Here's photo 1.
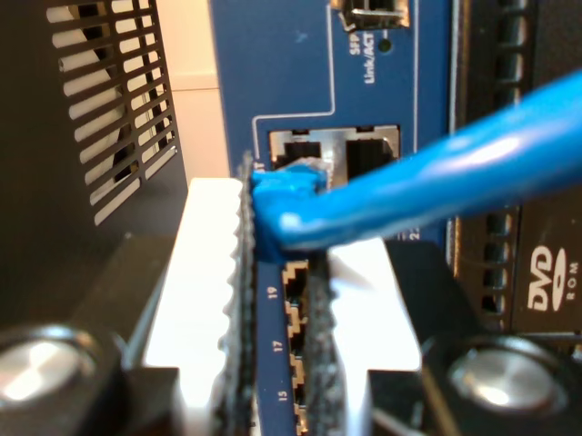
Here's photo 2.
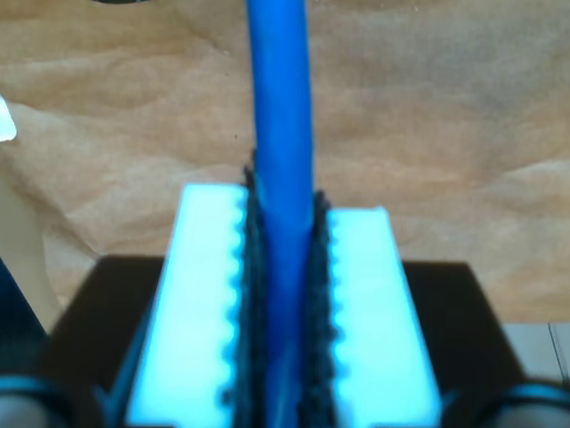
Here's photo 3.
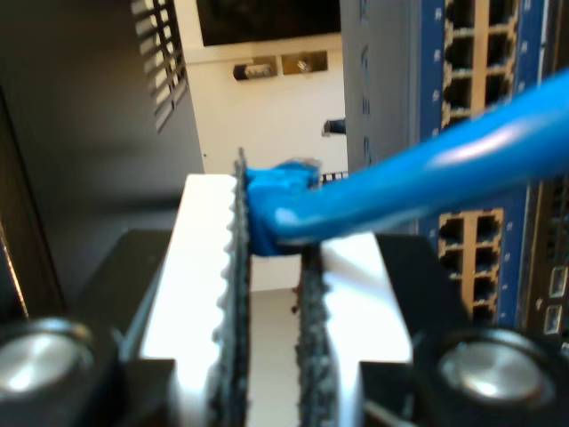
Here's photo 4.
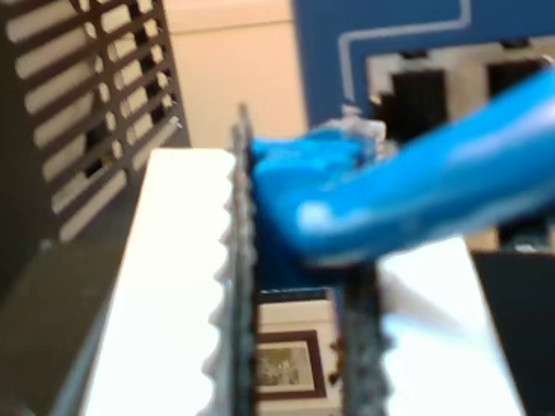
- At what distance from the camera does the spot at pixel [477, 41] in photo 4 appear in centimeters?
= 12.3
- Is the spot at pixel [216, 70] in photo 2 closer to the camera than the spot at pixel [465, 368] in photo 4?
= no
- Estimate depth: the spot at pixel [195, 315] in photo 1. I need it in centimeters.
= 7.6
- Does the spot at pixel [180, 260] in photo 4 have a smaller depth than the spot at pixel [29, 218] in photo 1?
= yes
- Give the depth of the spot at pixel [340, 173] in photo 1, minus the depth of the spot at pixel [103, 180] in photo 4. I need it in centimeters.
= -34.1
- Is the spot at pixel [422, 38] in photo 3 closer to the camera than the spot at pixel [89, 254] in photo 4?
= no
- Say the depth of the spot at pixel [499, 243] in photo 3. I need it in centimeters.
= 23.7
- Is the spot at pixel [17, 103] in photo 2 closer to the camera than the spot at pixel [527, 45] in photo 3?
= no
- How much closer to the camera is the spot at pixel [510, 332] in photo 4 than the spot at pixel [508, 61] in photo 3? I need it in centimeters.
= 12.5
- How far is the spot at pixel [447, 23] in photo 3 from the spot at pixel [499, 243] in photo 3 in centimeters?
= 9.6
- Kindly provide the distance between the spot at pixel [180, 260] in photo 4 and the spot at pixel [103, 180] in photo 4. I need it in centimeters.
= 37.7
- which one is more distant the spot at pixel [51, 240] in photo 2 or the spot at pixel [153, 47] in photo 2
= spot at pixel [51, 240] in photo 2
